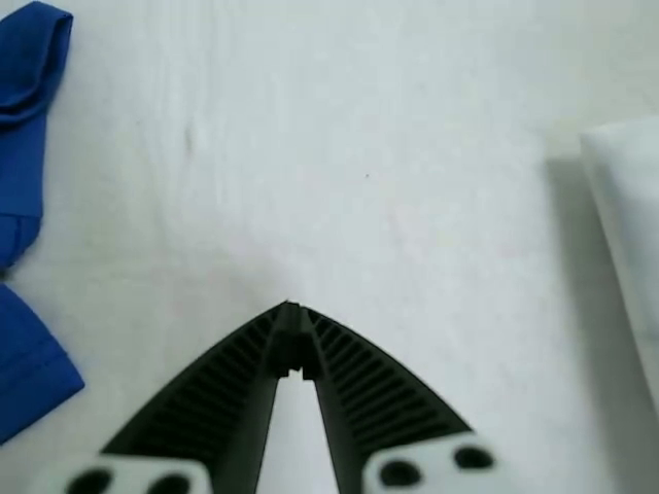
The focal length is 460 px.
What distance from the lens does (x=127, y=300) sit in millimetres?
155

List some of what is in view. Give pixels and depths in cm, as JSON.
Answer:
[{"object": "white shirt", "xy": [623, 197], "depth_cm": 13.8}, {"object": "blue shirt", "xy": [26, 83], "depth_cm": 15.0}]

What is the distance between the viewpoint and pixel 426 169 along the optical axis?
14.8cm

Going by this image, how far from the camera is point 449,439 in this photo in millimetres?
79

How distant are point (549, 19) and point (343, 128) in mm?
74

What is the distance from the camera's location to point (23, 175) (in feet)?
0.498

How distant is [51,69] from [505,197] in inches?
6.14

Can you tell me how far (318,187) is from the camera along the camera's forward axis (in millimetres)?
151

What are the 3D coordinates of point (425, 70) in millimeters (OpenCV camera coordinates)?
(31, -57, 151)

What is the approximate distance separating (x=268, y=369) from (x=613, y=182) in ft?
0.376

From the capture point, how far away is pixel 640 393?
13.7cm

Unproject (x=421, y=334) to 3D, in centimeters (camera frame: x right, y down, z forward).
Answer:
(2.9, 2.7, 14.5)

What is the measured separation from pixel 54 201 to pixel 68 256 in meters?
0.020

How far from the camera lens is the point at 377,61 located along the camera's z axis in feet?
0.501

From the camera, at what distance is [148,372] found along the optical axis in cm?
15.2
